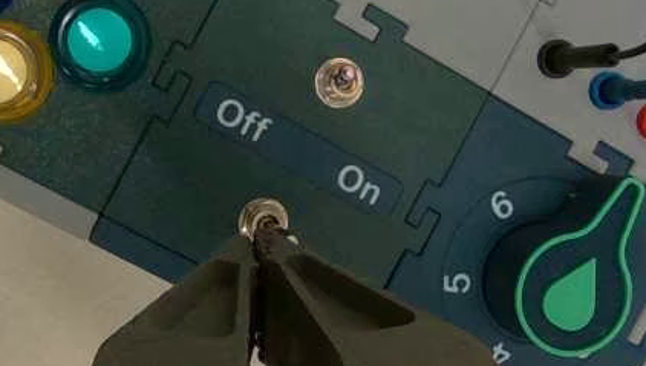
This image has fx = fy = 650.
Question: Please compare the green knob near 577,284 and the surface at 22,160 and say which is nearer to the camera. Use a full sentence.
Answer: In this photo, of the green knob near 577,284 and the surface at 22,160, the one closer to the camera is the surface at 22,160.

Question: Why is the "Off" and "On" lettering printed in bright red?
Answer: It isn't red; it's white.

Question: Please report the distance between the lens and the surface at 31,307. (in inches) Round it. Use a full sentence.
Answer: The distance from the camera to the surface at 31,307 is 8 inches.

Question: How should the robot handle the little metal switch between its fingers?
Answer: Grip the lever lightly and push it gently along its direction of travel, without twisting or pulling on it.

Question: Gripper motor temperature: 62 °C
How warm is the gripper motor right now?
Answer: 62 °C

Question: Checking: how far is the surface at 293,141 from my camera right now? (in inches) Round it. Use a full sentence.
Answer: The distance from the camera to the surface at 293,141 is 9 inches.

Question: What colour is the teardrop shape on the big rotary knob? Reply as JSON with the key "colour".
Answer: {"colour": "green"}

